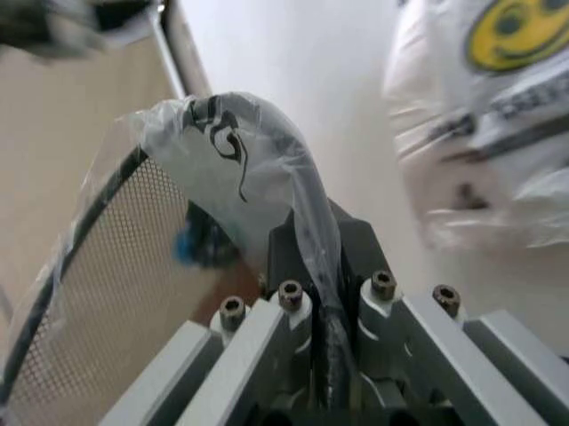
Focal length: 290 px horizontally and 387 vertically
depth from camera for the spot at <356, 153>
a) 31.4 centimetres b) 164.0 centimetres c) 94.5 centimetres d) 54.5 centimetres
d
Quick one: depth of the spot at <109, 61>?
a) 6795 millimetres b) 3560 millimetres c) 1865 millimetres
c
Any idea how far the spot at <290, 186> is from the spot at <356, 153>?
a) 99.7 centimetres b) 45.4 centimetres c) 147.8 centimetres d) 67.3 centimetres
b
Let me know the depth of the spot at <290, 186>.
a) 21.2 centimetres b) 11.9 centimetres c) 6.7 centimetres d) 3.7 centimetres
b
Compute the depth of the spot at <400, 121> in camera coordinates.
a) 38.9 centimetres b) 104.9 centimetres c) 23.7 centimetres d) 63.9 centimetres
a
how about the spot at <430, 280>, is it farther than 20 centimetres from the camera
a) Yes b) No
a
